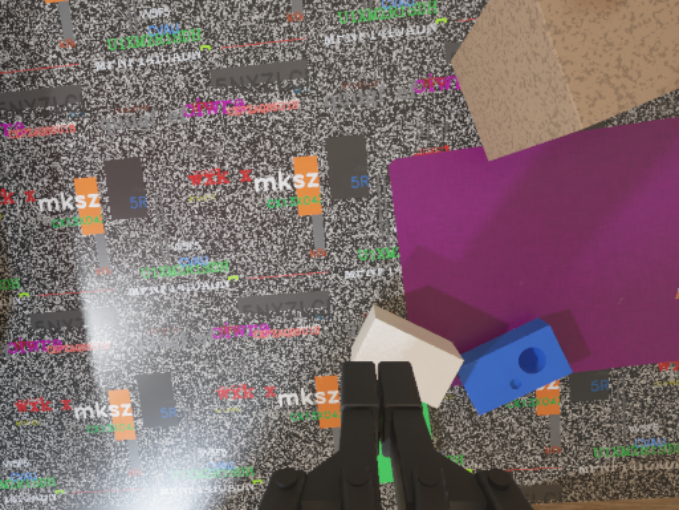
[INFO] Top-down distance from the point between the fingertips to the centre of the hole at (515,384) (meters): 0.173
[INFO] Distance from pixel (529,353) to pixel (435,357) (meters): 0.106
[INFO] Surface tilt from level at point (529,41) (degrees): 90
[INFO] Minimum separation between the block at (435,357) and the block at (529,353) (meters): 0.007
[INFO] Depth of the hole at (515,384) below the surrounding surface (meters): 0.004
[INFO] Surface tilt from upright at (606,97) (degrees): 90
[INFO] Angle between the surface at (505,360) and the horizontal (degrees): 0
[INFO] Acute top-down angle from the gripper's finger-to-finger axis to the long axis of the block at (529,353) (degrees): 28
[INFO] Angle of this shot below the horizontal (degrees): 83
